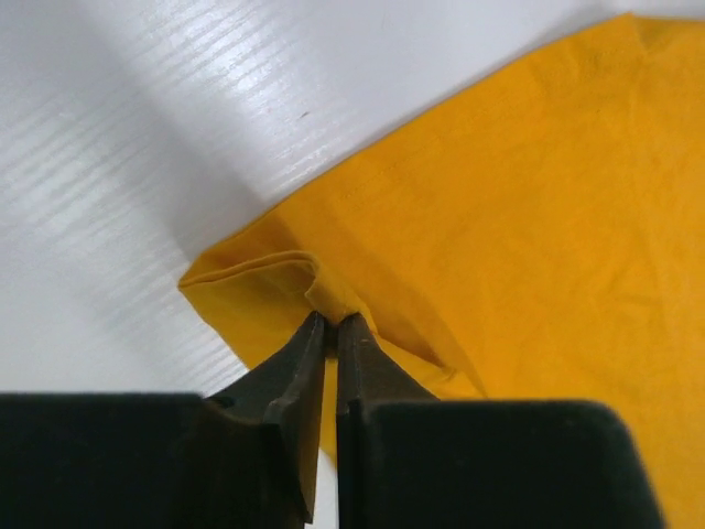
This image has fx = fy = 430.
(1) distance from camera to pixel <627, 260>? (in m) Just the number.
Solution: 0.255
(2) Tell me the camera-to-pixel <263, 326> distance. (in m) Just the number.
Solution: 0.191
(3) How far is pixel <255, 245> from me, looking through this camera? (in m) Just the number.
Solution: 0.184
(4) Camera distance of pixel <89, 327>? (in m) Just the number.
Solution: 0.174
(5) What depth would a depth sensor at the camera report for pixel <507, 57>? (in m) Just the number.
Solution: 0.195
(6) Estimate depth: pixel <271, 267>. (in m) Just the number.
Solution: 0.178
